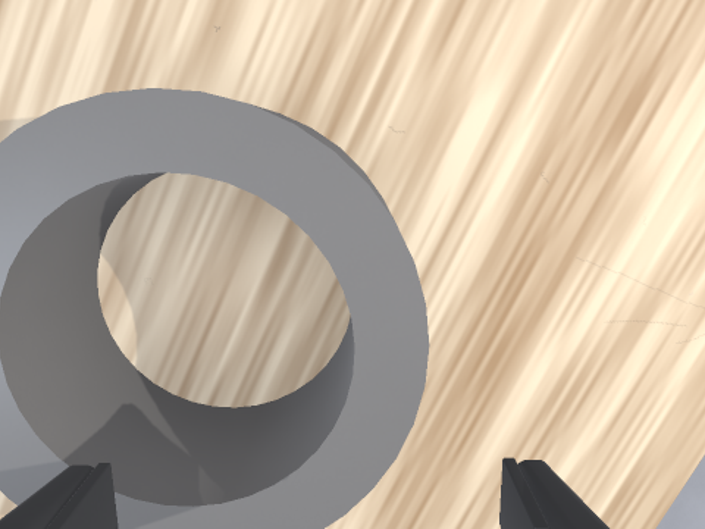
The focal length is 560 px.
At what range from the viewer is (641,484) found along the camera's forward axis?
0.599ft

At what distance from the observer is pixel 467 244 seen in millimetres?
164

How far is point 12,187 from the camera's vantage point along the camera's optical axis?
0.113 metres

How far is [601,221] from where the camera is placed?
0.163 metres

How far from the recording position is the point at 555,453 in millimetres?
180

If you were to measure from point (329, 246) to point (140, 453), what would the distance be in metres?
0.077

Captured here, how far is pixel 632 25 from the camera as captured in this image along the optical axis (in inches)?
5.94

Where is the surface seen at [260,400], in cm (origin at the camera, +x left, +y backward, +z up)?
(2.9, -17.5, -4.3)

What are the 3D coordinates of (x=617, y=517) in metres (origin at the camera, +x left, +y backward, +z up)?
(-0.089, -0.185, -0.085)

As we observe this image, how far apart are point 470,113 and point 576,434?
0.350 feet

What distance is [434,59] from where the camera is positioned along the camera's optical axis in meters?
0.153

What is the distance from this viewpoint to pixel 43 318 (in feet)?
0.450

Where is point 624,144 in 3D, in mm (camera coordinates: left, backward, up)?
(-78, -158, 34)

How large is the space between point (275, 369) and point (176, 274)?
0.041 metres

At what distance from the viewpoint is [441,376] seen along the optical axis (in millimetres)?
174

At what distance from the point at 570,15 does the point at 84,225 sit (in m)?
0.140
